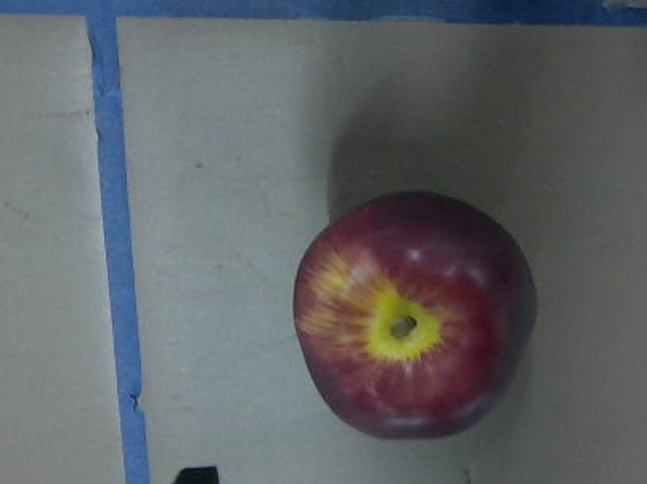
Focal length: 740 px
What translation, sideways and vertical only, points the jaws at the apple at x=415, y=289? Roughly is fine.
left: 0cm, up: 3cm
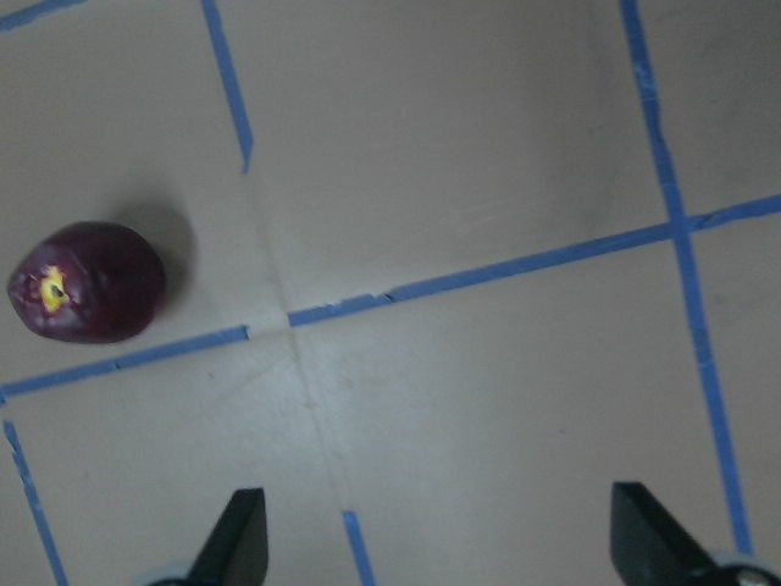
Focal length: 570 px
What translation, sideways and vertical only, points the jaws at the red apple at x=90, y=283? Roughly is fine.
left: 18cm, up: 4cm
